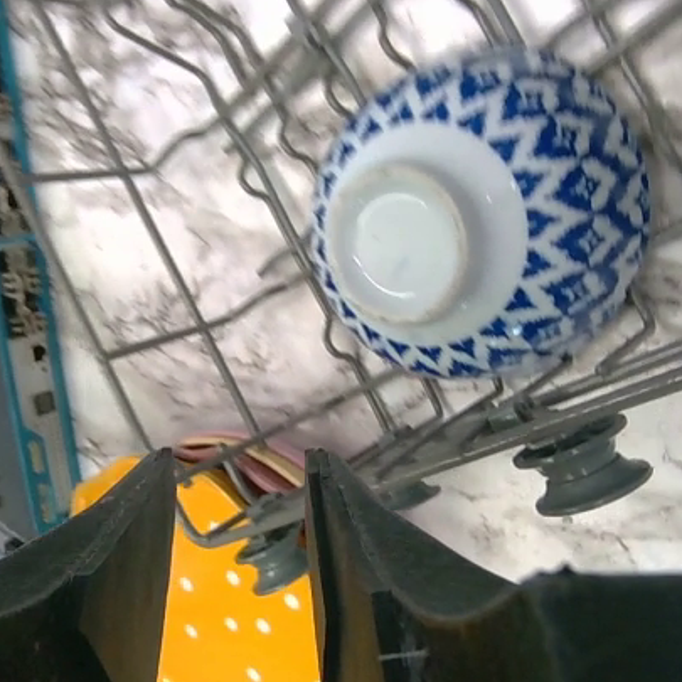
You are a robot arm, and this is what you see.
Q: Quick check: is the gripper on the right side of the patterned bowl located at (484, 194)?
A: No.
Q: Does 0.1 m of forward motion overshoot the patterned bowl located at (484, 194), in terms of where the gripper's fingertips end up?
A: Yes.
